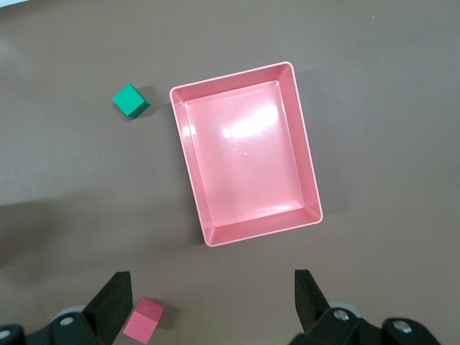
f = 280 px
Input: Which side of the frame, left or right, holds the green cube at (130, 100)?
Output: left
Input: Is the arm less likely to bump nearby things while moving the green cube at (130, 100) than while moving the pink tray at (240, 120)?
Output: yes
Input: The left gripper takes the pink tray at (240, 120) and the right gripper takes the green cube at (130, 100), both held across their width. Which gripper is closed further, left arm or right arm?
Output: right arm
